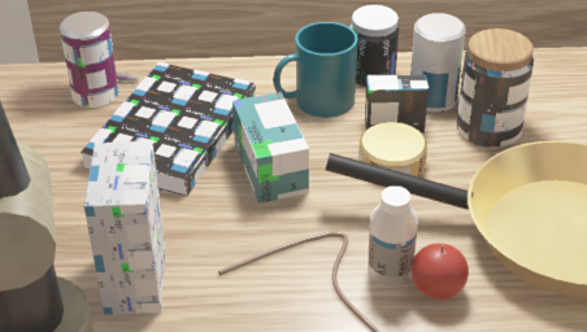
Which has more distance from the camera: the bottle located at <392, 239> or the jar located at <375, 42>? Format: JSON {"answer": "jar"}
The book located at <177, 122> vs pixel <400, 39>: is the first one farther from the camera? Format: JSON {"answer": false}
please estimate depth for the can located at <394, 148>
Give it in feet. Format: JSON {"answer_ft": 4.0}
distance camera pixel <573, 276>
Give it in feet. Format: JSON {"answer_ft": 3.6}
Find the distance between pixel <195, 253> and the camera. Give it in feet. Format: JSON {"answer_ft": 3.7}
